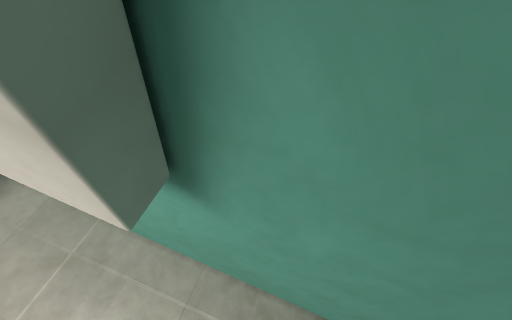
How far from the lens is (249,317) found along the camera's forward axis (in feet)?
6.56

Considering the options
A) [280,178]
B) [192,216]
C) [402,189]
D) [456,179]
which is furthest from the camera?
[192,216]

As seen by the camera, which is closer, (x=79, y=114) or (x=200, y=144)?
(x=79, y=114)

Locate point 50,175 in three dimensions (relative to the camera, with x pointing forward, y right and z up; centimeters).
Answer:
(51.7, -45.3, -3.4)

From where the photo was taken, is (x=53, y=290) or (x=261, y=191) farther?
(x=53, y=290)

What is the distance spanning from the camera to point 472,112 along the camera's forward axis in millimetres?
349

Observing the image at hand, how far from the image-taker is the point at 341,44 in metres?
0.34

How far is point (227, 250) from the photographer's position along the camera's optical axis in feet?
4.89

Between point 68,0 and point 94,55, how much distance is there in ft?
0.26

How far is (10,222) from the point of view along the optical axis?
210.5 centimetres

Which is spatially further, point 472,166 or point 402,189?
point 402,189

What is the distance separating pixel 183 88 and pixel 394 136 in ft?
1.45

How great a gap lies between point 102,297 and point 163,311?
0.51 meters

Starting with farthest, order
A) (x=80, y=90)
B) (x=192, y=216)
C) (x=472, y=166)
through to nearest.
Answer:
(x=192, y=216)
(x=472, y=166)
(x=80, y=90)

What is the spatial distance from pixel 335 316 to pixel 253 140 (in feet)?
6.34

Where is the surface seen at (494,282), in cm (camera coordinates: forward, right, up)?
(67.7, 68.8, -35.3)

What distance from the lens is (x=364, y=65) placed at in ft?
1.16

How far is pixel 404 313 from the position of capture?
1.19m

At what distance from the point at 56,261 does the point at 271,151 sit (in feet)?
7.90

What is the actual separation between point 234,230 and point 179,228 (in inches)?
20.85

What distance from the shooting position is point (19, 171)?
60.9 centimetres

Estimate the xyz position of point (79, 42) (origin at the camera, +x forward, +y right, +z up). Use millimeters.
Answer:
(343, -258, 172)

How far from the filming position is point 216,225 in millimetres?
1184
